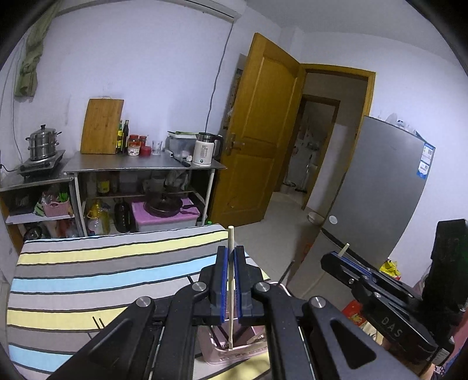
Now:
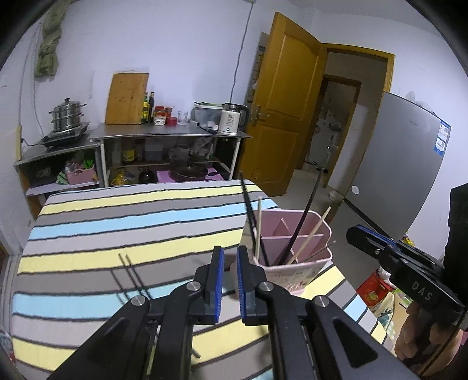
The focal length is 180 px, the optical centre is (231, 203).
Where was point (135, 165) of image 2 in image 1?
[110, 196]
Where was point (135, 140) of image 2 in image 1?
[109, 172]
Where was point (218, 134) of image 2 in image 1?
[192, 167]
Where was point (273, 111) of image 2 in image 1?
[249, 139]
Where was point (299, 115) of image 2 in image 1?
[275, 140]
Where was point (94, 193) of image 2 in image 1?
[66, 244]
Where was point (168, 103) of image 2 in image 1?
[143, 131]
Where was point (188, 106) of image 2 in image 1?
[162, 134]
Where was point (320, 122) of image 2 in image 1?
[298, 142]
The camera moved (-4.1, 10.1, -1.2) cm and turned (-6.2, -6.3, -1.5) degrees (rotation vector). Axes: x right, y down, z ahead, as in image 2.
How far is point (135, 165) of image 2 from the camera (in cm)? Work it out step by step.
Same point in image 1: (110, 196)
Lens distortion: too large to triangulate
Depth ≈ 130.3 cm
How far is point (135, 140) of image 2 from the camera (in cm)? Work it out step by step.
Same point in image 1: (109, 172)
Lens distortion: too large to triangulate
Depth ≈ 124.0 cm
